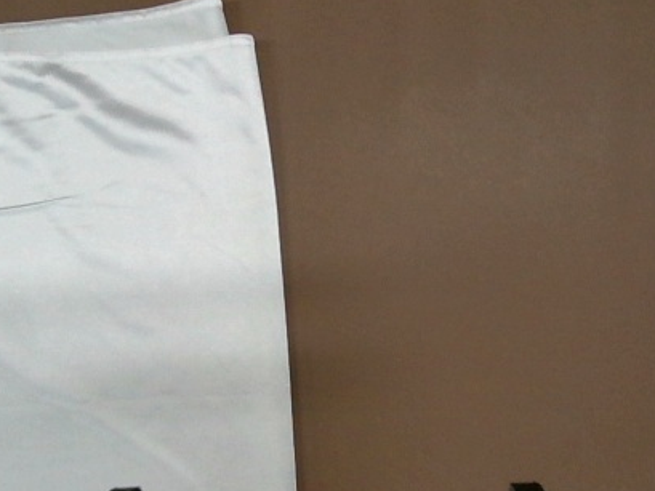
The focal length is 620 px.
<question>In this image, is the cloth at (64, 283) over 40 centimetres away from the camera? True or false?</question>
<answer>true</answer>
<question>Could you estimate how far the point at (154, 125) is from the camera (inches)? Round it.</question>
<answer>The camera is 24 inches from the point at (154, 125).</answer>
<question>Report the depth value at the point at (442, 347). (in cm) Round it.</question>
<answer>About 59 centimetres.</answer>
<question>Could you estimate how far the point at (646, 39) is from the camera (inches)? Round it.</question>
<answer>The camera is 22 inches from the point at (646, 39).</answer>
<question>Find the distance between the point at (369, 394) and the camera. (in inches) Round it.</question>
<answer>Looks like 24 inches.</answer>
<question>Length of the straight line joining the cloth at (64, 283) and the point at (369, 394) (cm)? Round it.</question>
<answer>Somewhere around 31 centimetres.</answer>
